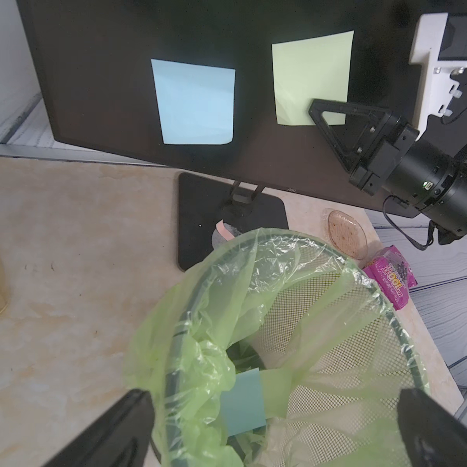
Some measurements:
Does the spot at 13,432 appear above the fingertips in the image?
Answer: no
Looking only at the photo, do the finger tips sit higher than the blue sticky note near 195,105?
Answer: no
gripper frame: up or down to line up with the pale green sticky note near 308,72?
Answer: up
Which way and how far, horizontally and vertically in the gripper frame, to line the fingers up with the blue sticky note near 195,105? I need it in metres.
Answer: 0.070 metres left; 0.084 metres up
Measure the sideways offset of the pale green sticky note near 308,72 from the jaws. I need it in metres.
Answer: 0.043 metres right
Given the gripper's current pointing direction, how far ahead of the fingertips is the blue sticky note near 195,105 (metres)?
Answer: 0.238 metres
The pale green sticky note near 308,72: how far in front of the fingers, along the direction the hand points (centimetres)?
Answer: 22.9 centimetres
